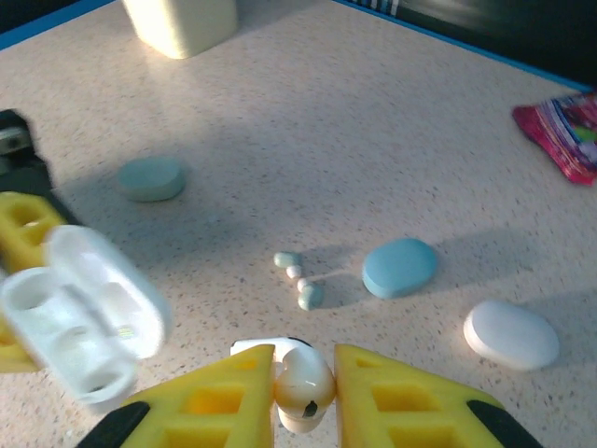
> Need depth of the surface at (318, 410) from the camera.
around 84 millimeters
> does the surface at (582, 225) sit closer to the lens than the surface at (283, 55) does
yes
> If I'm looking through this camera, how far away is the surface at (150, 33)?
around 495 millimeters
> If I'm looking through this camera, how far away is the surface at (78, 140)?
around 410 millimeters
